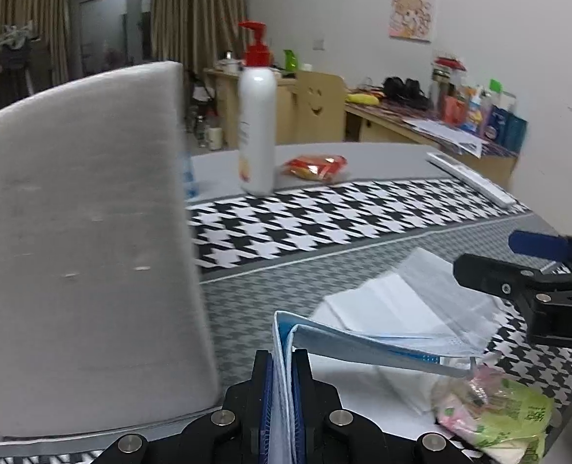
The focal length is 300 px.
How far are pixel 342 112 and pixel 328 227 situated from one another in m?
0.87

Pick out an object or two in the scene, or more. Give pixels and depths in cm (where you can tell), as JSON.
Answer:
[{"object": "packet", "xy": [498, 415], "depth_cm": 11.2}, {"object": "blue face mask", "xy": [380, 341]}, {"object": "sheets", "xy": [400, 297], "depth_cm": 22.0}]

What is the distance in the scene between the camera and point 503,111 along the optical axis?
893 millimetres

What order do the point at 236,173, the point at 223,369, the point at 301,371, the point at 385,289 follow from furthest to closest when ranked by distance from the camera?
the point at 236,173, the point at 385,289, the point at 223,369, the point at 301,371

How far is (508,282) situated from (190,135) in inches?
132.13

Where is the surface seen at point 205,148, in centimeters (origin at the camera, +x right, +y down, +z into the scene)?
(-74.5, -80.1, 270.6)

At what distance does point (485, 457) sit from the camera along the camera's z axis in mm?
112

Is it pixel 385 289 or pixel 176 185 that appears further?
pixel 385 289

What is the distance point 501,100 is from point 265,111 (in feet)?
3.86

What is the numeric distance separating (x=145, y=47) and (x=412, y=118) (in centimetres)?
339.5

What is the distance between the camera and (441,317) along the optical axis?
20.8 centimetres

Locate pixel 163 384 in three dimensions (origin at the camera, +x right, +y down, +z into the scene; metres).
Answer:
(-0.054, 0.064, 0.111)

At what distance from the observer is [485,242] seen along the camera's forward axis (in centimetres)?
31.0

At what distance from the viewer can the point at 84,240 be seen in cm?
6.6

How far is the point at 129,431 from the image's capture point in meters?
0.12

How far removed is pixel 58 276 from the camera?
0.07 metres

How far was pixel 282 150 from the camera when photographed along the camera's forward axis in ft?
1.60

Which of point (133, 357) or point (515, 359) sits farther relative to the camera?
point (515, 359)
